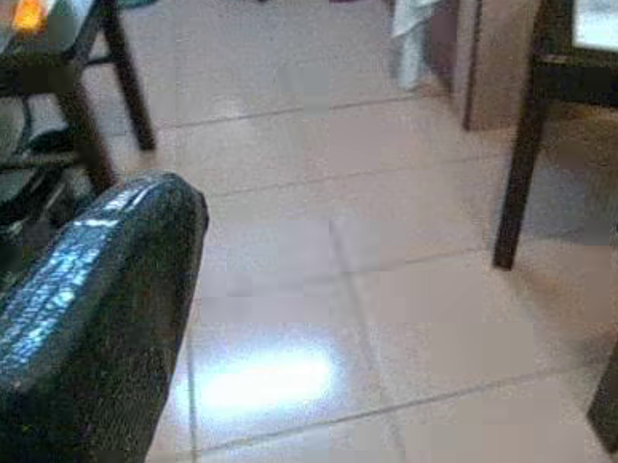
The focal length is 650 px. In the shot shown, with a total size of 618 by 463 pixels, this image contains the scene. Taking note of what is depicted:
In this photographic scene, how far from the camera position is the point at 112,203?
0.085m

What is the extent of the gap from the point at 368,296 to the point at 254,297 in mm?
189

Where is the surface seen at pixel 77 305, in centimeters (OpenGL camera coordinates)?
(-2.3, -0.7, -6.9)

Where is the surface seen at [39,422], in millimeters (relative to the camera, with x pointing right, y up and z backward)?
(-24, -17, -63)

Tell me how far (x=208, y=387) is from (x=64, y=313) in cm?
96.6

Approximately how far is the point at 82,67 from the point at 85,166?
0.156 metres

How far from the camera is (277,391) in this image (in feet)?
3.233

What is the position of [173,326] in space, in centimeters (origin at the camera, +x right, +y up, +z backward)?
(-1.8, -1.3, -9.1)

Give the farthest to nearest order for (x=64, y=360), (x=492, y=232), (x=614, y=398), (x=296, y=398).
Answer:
1. (x=492, y=232)
2. (x=296, y=398)
3. (x=614, y=398)
4. (x=64, y=360)

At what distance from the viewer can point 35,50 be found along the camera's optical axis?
935 millimetres

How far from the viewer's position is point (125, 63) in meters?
1.287

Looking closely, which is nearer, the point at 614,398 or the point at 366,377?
the point at 614,398

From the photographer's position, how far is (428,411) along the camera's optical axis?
939 millimetres

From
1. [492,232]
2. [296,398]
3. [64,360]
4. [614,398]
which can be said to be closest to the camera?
[64,360]

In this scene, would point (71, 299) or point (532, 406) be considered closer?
point (71, 299)

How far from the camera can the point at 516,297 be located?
106.9 centimetres

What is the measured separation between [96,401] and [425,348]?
3.209ft

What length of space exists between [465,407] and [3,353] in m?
0.941

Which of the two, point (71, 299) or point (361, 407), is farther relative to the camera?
point (361, 407)

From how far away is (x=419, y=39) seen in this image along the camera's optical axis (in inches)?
58.22

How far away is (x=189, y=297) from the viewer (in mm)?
101

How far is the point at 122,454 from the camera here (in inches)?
3.06

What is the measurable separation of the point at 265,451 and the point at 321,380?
0.422ft
